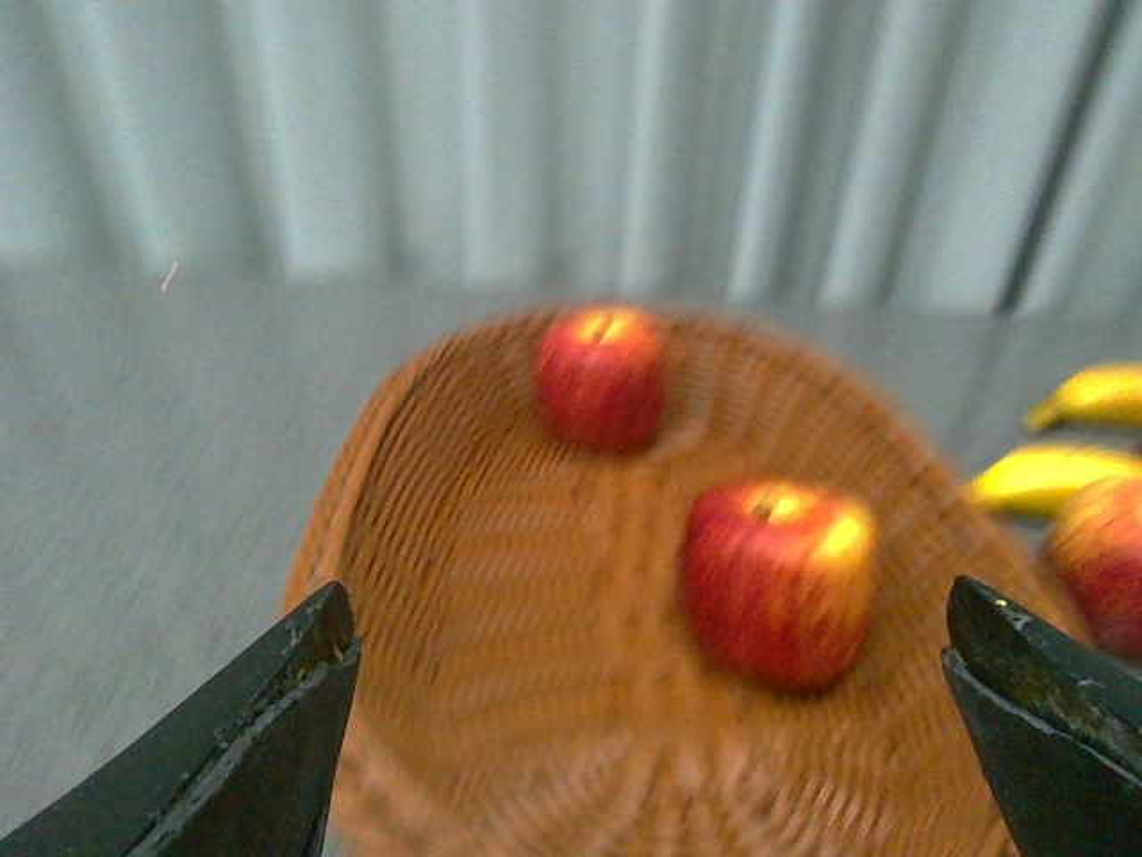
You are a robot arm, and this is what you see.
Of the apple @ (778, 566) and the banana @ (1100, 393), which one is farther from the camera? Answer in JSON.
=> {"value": "banana"}
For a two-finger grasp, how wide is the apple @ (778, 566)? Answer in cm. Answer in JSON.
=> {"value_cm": 6.4}
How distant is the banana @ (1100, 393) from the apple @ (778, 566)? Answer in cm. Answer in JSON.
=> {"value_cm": 35.8}
